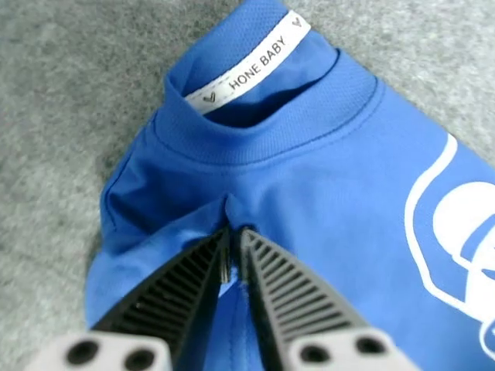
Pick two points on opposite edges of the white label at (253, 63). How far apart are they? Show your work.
Actual size ≈ 5.5 cm
Edge pixels: (197, 110), (305, 21)
Size in the image = √((305 - 197)² + (110 - 21)²) = 140 px
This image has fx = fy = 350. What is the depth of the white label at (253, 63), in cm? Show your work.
Distance from the camera = focal length · actual size / size in the image = 350 · 5.5 / 140 = 13.8 cm
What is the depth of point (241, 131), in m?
0.140
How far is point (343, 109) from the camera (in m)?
0.150
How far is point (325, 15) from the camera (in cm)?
16.5
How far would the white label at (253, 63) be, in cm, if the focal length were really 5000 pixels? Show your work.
Distance from the camera = focal length · actual size / size in the image = 5000 · 5.5 / 140 = 196.4 cm
